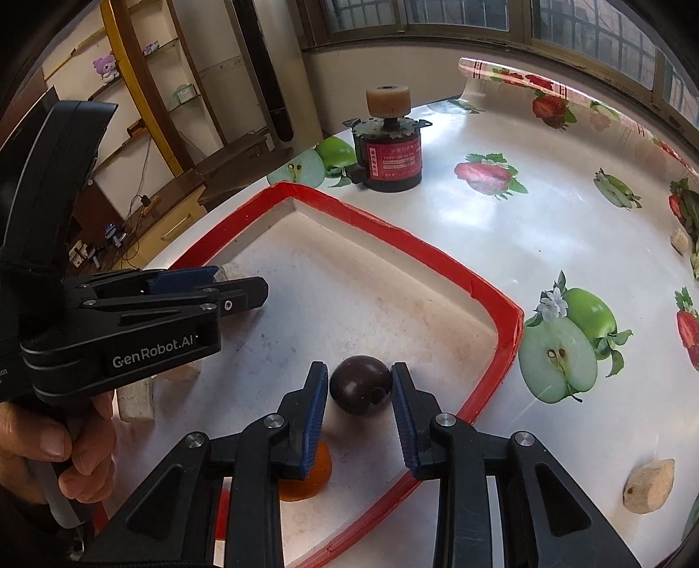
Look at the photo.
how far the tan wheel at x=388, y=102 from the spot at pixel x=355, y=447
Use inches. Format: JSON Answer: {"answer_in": 8.7}
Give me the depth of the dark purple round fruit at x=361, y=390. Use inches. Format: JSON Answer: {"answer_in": 4.3}
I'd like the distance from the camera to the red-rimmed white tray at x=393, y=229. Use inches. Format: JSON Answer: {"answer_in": 5.9}
